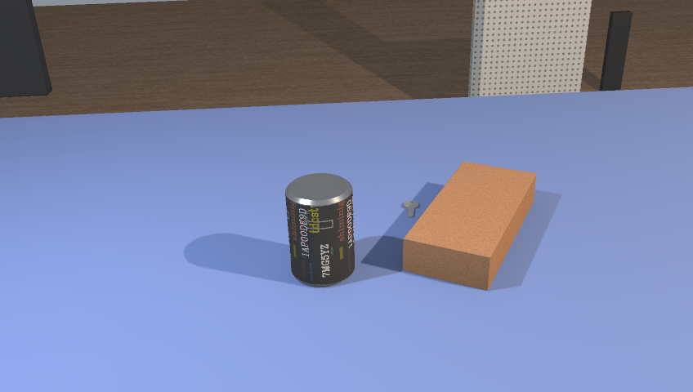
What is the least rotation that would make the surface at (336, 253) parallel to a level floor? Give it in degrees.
approximately 90 degrees
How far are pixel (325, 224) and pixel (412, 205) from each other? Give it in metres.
approximately 0.227 m
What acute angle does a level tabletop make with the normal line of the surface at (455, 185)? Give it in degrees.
approximately 90 degrees
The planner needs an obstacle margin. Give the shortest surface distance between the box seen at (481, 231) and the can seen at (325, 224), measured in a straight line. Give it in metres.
approximately 0.056 m
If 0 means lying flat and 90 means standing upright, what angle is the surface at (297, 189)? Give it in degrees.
approximately 0 degrees
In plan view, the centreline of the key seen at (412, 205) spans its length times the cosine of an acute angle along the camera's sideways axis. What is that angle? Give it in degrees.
approximately 83 degrees
